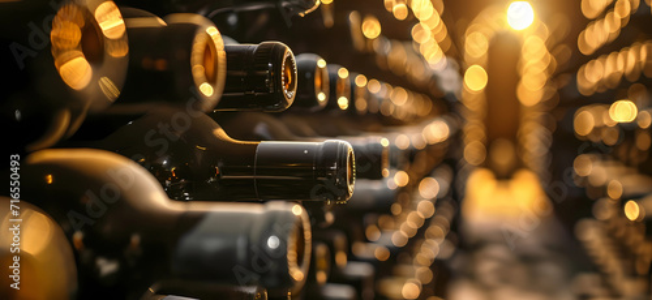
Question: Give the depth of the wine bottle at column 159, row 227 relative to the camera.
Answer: 29.7 cm.

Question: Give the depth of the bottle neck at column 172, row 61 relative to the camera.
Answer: 29.4 cm.

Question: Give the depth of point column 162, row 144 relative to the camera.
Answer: 33.7 cm.

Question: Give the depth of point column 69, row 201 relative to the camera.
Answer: 28.1 cm.

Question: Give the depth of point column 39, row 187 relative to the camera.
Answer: 27.7 cm.

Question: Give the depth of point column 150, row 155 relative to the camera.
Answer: 33.2 cm.

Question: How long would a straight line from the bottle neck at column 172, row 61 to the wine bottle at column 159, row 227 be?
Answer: 5.9 cm.

